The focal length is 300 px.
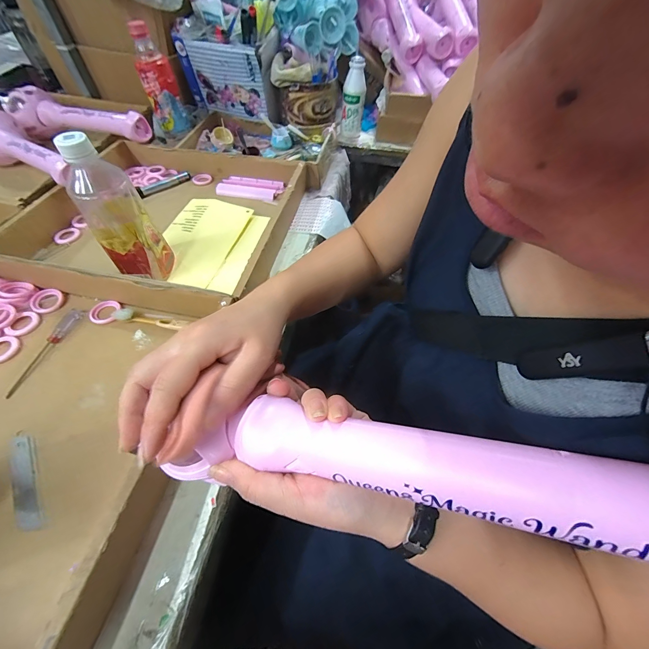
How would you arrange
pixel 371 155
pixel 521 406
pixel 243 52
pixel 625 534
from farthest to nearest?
pixel 371 155
pixel 243 52
pixel 521 406
pixel 625 534

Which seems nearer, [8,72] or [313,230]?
[313,230]

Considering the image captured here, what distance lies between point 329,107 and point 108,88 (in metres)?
0.512

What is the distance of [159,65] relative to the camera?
549mm

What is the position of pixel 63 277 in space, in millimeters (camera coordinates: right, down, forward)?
(-342, -62, 399)

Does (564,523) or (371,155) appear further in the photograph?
(371,155)

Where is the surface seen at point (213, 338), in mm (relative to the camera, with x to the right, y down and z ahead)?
(-75, 10, 205)

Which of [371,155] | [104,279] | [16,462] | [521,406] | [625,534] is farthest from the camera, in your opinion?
[371,155]

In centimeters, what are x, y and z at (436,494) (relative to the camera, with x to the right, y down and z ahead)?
(5.5, 8.3, 14.9)

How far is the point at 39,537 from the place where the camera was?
0.868 ft

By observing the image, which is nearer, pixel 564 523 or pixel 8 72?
pixel 564 523

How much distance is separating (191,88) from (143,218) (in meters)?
0.479

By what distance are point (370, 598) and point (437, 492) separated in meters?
0.271

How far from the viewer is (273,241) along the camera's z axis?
1.483 feet

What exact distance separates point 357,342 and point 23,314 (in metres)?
0.459

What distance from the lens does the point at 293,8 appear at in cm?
62.1

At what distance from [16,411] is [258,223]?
39.6 centimetres

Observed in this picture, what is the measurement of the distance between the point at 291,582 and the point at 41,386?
0.354 metres

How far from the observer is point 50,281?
41.0 cm

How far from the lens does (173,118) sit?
60.6cm

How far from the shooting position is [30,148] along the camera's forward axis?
0.496 m

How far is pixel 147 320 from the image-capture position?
1.313 feet

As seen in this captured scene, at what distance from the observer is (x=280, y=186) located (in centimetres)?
58.2
